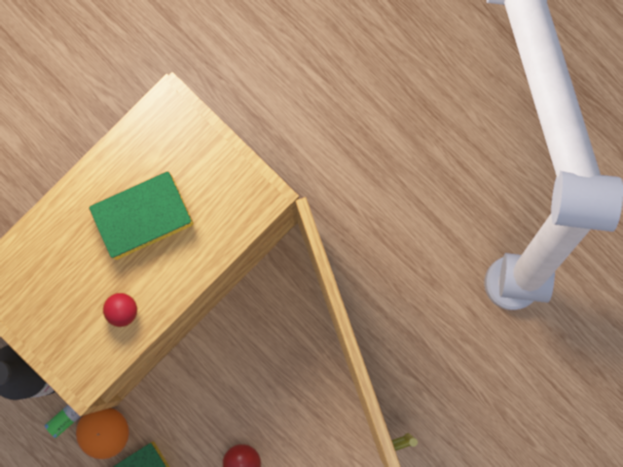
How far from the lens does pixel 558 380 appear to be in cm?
203.0

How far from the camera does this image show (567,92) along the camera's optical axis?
1534 mm

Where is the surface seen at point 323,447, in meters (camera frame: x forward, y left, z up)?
(2.022, -0.018, -0.315)

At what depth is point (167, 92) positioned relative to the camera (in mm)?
1740

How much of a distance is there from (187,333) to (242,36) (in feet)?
1.493

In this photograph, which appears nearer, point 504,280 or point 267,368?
point 504,280

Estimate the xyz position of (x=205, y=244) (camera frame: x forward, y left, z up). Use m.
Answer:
(1.724, 0.133, -0.014)

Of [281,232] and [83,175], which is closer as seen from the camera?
[83,175]

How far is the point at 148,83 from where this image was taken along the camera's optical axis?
6.785ft

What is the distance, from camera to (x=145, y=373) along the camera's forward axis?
2.018 m

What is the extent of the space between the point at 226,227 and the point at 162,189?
9.6 centimetres

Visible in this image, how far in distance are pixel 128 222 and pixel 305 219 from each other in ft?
0.726

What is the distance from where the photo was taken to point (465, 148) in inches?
81.08

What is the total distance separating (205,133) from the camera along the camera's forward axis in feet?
5.695

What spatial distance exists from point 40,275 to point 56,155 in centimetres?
38.1

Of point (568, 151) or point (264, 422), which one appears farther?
point (264, 422)

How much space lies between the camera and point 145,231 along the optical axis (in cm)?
168.7
